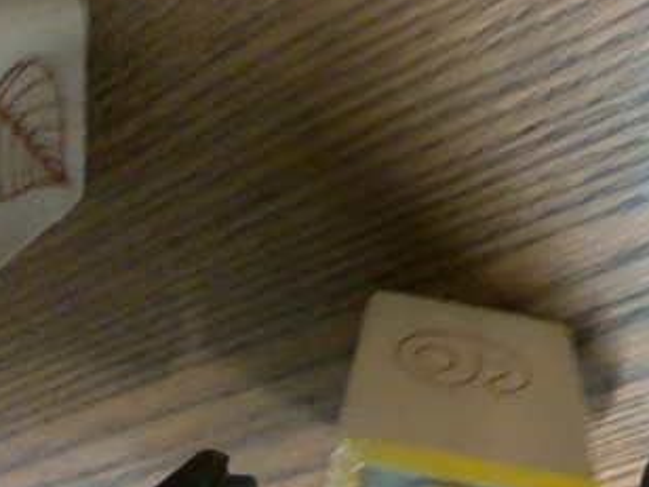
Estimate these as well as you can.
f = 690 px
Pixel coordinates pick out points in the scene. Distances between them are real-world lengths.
Input: Tell me the distance between the spot at pixel (97,291) and the spot at pixel (557,475).
Output: The spot at pixel (97,291) and the spot at pixel (557,475) sit about 76 mm from each other.
Input: Tell me the distance between the spot at pixel (569,445) and the spot at pixel (437,72).
Output: The spot at pixel (569,445) and the spot at pixel (437,72) sit about 49 mm from each other.
Input: Tell me the distance between the spot at pixel (567,173) and the spot at pixel (215,104).
Output: The spot at pixel (567,173) and the spot at pixel (215,104) sit about 49 mm from each other.
Input: How much more depth does the spot at pixel (97,291) have than the spot at pixel (567,173)?
Output: Along the optical axis, the spot at pixel (97,291) lies beyond the spot at pixel (567,173) by 24 mm.
Input: Please tell me the depth of the spot at pixel (437,72) as seen from the camera.
Output: The distance from the camera to the spot at pixel (437,72) is 87 mm.
